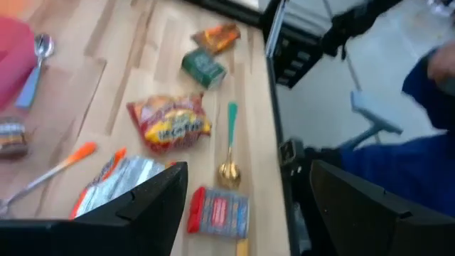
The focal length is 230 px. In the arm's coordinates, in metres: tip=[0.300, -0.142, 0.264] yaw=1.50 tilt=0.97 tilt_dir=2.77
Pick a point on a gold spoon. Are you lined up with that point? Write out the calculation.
Gold spoon: pixel (228, 169)
Going straight down, the gripper lands at: (161, 239)
Offset right in the image ~ 0.097 m
Offset up in the image ~ 0.116 m
Image right, in the arm's axes = (cos(yaw), sin(yaw)) = (cos(1.50), sin(1.50)) = (0.071, 0.997)
Image up, in the arm's axes = (-sin(yaw), cos(yaw)) = (-0.997, 0.071)
Move = offset right * image right + offset up * image up = 0.097 * (0.071, 0.997) + 0.116 * (-0.997, 0.071) = (-0.109, 0.105) m
New position = tip + move = (0.300, -0.142) + (-0.109, 0.105) = (0.191, -0.037) m
Length of the move = sqrt((-0.109)**2 + 0.105**2) = 0.151 m
Lined up (within 0.02 m)? 0.151 >= 0.02, so no
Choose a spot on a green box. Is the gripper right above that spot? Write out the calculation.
Green box: pixel (206, 70)
Going straight down, the gripper lands at: (161, 239)
Offset right in the image ~ 0.039 m
Offset up in the image ~ 0.320 m
Image right, in the arm's axes = (cos(yaw), sin(yaw)) = (cos(1.50), sin(1.50)) = (0.071, 0.997)
Image up, in the arm's axes = (-sin(yaw), cos(yaw)) = (-0.997, 0.071)
Move = offset right * image right + offset up * image up = 0.039 * (0.071, 0.997) + 0.320 * (-0.997, 0.071) = (-0.316, 0.062) m
New position = tip + move = (0.300, -0.142) + (-0.316, 0.062) = (-0.016, -0.080) m
Length of the move = sqrt((-0.316)**2 + 0.062**2) = 0.322 m
Lined up (within 0.02 m)? 0.322 >= 0.02, so no
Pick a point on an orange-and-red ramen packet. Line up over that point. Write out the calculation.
Orange-and-red ramen packet: pixel (169, 117)
Going straight down, the gripper lands at: (161, 239)
Offset right in the image ~ -0.020 m (measured in the arm's xy plane; from this camera angle, the point appears right of the landing spot)
Offset up in the image ~ 0.179 m
Image right, in the arm's axes = (cos(yaw), sin(yaw)) = (cos(1.50), sin(1.50)) = (0.071, 0.997)
Image up, in the arm's axes = (-sin(yaw), cos(yaw)) = (-0.997, 0.071)
Move = offset right * image right + offset up * image up = -0.020 * (0.071, 0.997) + 0.179 * (-0.997, 0.071) = (-0.180, -0.007) m
New position = tip + move = (0.300, -0.142) + (-0.180, -0.007) = (0.120, -0.149) m
Length of the move = sqrt((-0.180)**2 + (-0.007)**2) = 0.180 m
Lined up before the move (within 0.02 m)? 0.180 >= 0.02, so no
